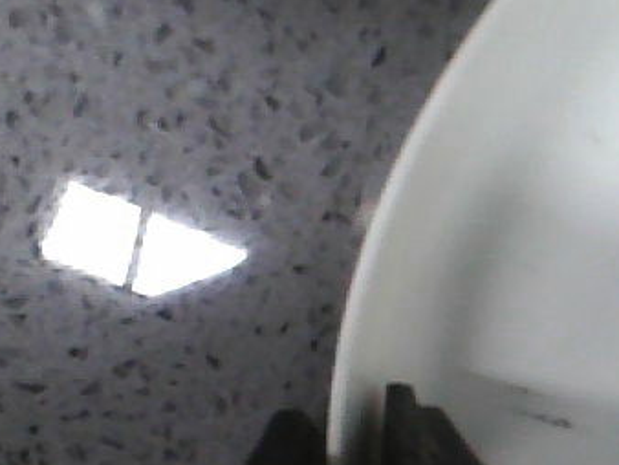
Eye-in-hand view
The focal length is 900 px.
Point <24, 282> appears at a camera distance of 123 mm.
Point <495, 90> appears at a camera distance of 114 mm.
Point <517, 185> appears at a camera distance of 119 mm.
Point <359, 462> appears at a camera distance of 120 mm.
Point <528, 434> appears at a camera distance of 124 mm.
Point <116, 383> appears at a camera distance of 125 mm.
